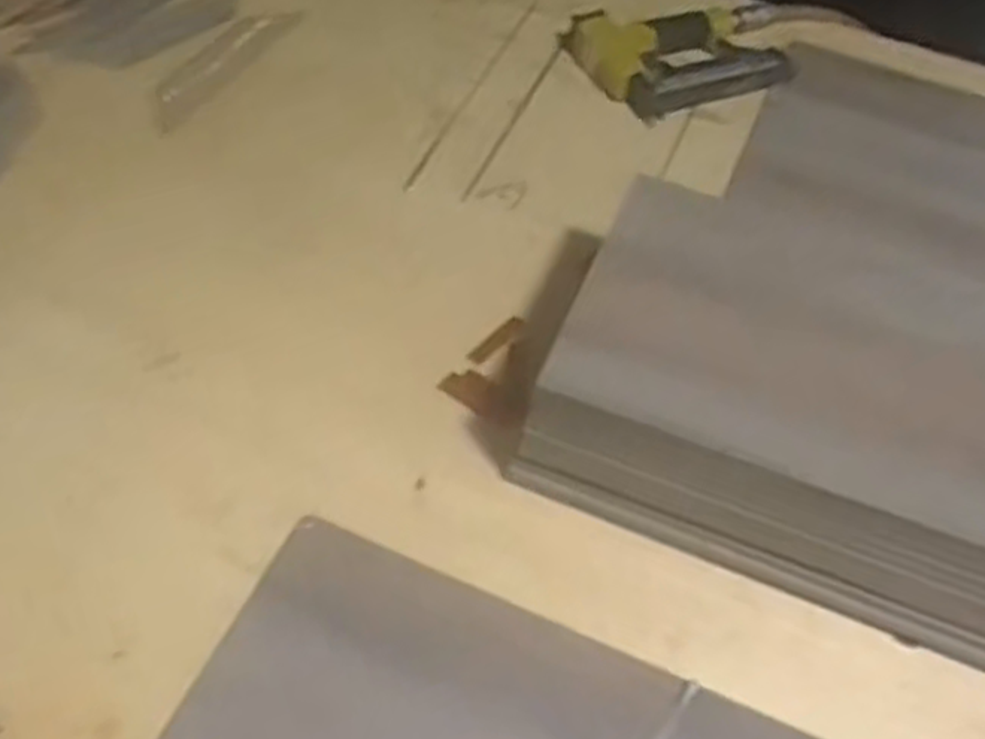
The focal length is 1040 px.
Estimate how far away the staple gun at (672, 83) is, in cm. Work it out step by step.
Opposite edges: (577, 65), (792, 63)
Actual size: about 22.5 cm
Apparent size = sqrt((792 - 577)^2 + (65 - 63)^2) = 215 px
Distance from the camera = focal length * actual size / apparent size = 1040 * 22.5 / 215 = 108.8 cm
